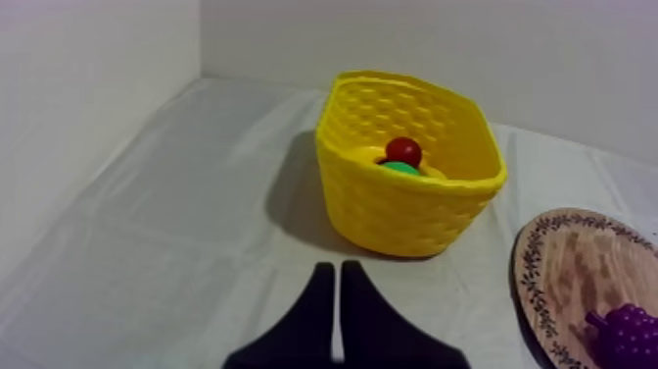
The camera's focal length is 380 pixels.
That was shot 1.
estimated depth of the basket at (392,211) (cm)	30.8
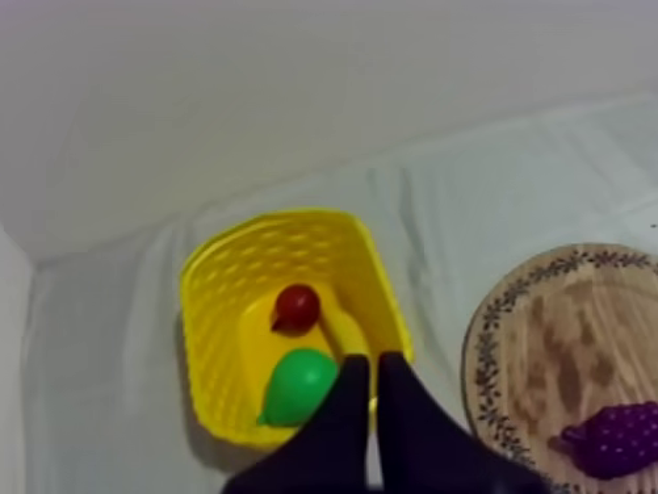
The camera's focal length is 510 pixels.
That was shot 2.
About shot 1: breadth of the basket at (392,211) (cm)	15.8
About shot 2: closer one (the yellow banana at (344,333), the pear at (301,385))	pear
